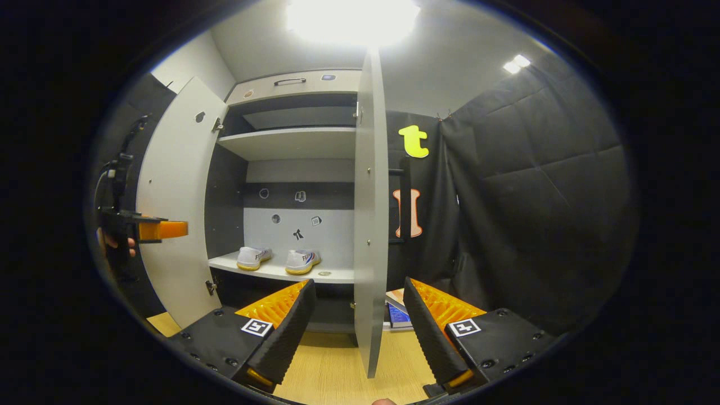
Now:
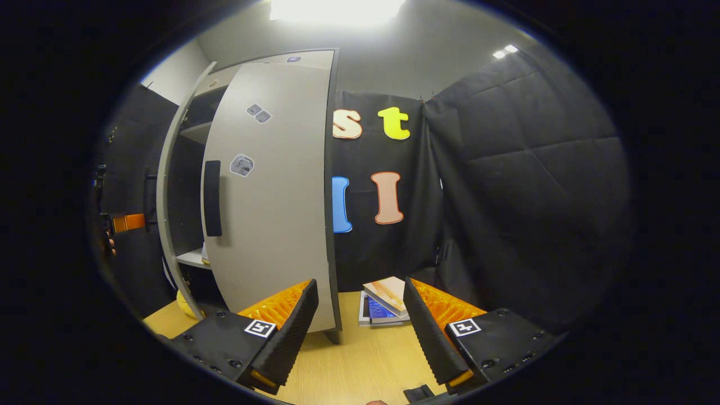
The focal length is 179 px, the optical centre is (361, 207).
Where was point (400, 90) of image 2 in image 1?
[418, 108]
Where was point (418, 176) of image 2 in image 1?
[436, 192]
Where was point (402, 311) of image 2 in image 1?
hidden
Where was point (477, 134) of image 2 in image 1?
[491, 152]
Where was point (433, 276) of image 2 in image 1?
[448, 286]
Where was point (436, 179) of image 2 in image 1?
[453, 195]
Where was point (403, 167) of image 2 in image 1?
[422, 184]
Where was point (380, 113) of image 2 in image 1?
[401, 132]
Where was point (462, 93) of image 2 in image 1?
[477, 112]
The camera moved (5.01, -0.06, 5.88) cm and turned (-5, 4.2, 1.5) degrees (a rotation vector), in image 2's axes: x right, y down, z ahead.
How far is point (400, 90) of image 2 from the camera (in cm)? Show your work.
Match in image 1: (418, 108)
Lens distortion: too large to triangulate
Estimated depth ~ 98.2 cm
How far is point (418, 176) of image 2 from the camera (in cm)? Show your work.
Match in image 1: (436, 192)
Lens distortion: small
With the camera's turn undone = (436, 192) rotated by (5, -4.2, -1.5) degrees = (421, 175)
Disparity in x = 421 - 418 = 3 px, too small to triangulate
Estimated depth ~ 98.2 cm
